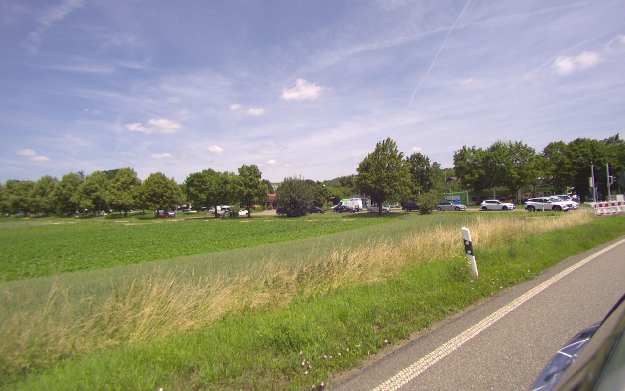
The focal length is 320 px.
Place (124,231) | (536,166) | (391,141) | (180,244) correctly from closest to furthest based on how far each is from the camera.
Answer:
(180,244), (124,231), (391,141), (536,166)

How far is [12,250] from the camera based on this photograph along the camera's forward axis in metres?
23.1

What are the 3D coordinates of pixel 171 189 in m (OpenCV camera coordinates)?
(-29.66, -0.48, 70.15)

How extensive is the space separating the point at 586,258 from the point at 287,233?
72.0ft

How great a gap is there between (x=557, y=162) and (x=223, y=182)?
2386 inches

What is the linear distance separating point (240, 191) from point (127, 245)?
30.9 meters

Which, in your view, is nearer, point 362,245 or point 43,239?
point 362,245

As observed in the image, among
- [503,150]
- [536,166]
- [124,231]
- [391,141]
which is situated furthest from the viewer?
[503,150]

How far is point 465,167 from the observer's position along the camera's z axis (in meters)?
64.6

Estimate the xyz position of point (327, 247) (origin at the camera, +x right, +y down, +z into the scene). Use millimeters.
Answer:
(986, 2707, 16296)

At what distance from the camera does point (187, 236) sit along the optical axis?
29.3 meters

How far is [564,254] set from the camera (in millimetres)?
7957

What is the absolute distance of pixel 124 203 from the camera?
7278 cm

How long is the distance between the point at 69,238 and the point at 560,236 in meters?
36.8

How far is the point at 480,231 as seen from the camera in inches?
396

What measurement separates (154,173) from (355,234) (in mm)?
60679

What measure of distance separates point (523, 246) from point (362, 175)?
37.6 m

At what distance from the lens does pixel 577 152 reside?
5730 cm

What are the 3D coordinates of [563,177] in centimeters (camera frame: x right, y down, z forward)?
(4534, -239, 5739)

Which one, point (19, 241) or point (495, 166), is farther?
point (495, 166)

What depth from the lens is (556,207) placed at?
35.5m

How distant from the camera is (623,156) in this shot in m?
56.0
